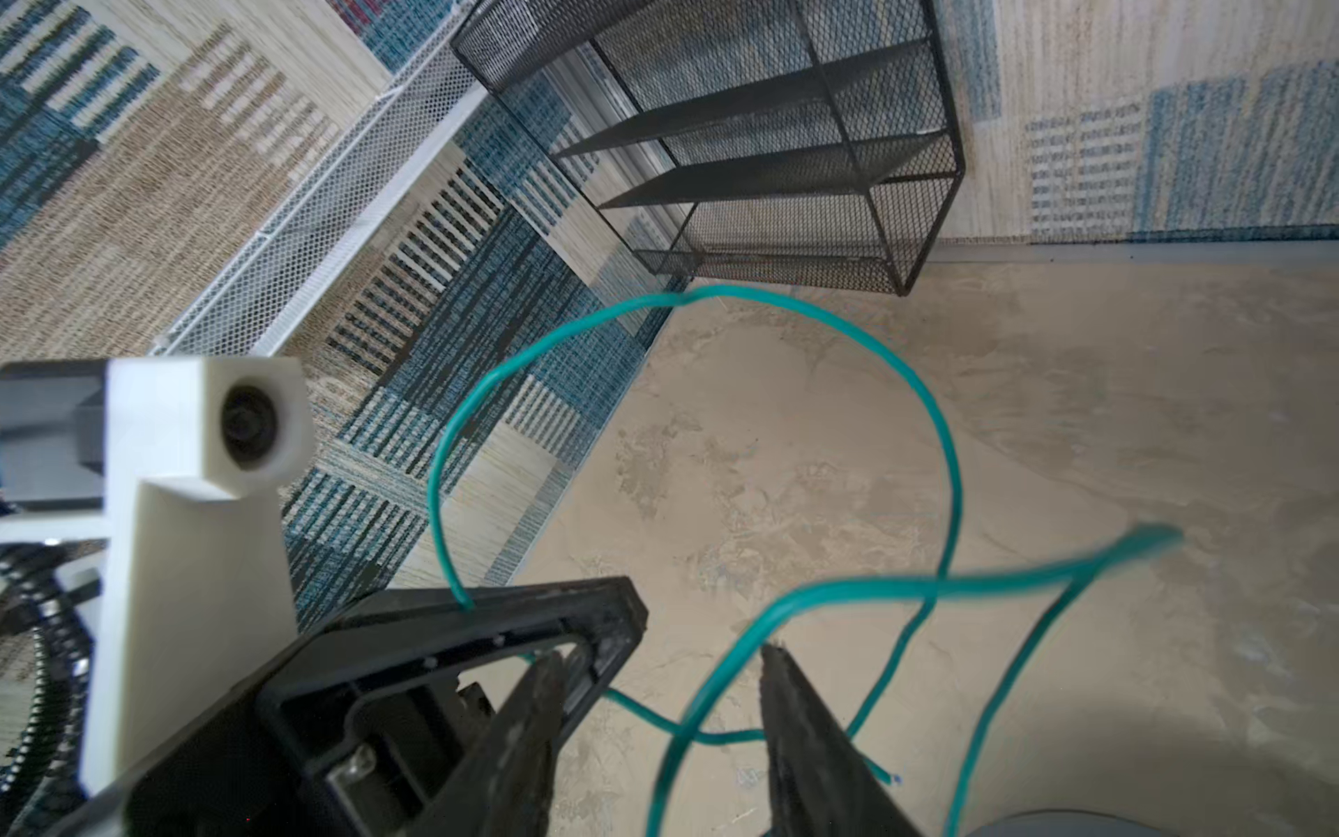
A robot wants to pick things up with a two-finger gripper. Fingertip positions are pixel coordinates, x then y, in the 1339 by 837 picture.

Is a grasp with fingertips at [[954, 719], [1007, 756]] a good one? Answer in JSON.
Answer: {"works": true}

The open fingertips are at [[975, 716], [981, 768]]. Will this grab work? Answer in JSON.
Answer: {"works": false, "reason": "too_narrow"}

